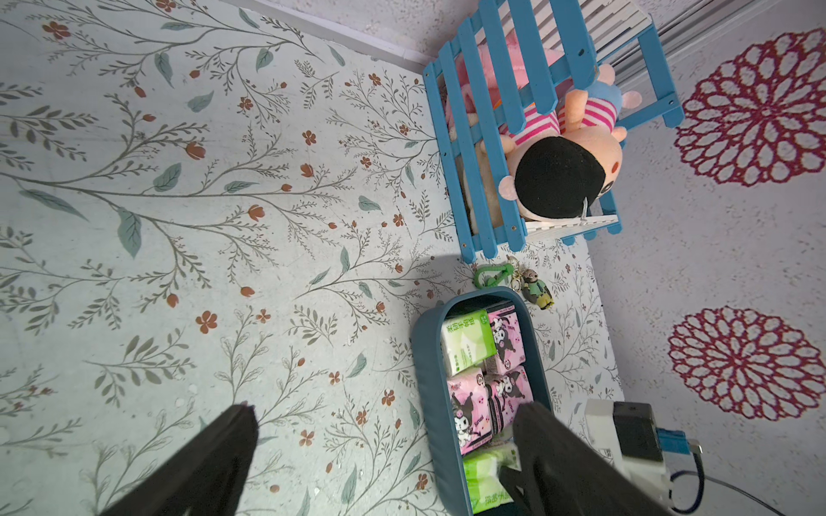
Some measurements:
> Say how far the tool tip is from the dark teal storage box at (x=431, y=375).
9.1 inches
> am i left of the pink pack at (x=466, y=385)
Answer yes or no.
yes
> How far is the pink pack at (x=466, y=385) in front of your fingers, counting only the direction they point?
6.1 inches
